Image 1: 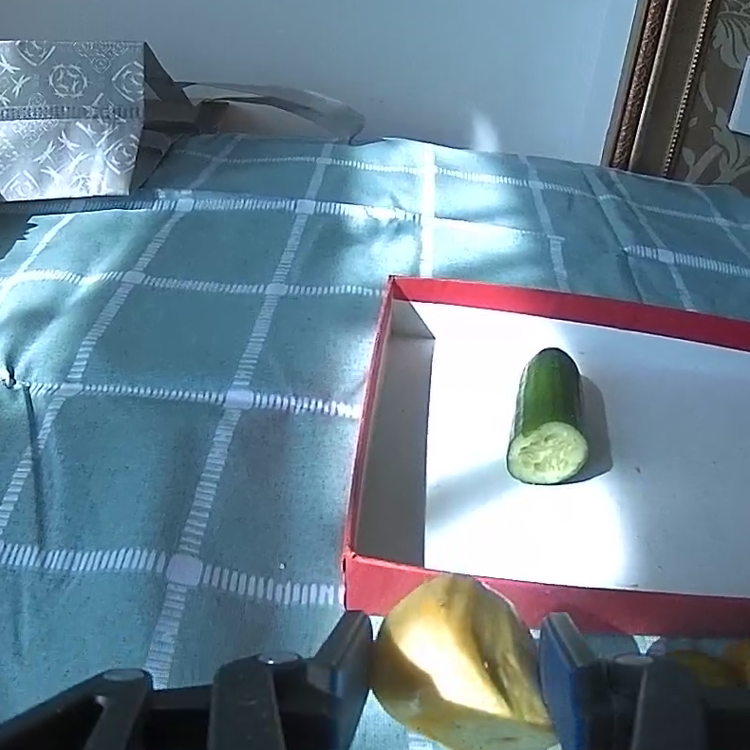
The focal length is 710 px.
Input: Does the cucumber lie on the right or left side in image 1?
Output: right
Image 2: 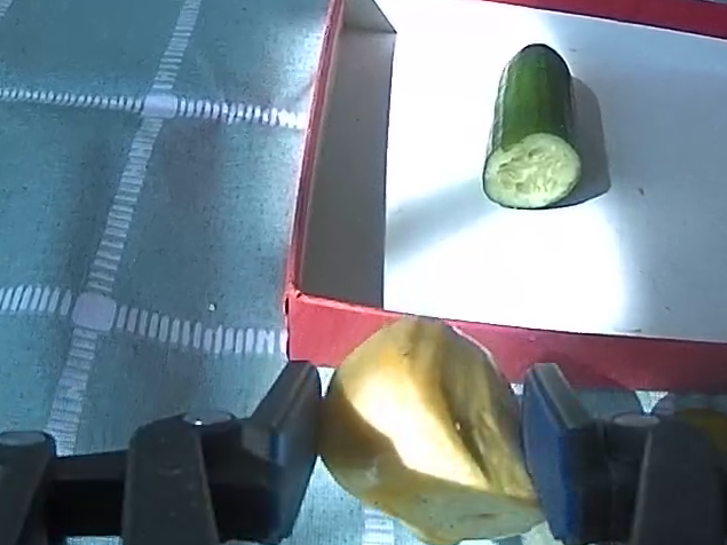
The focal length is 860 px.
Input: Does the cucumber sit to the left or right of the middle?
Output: right
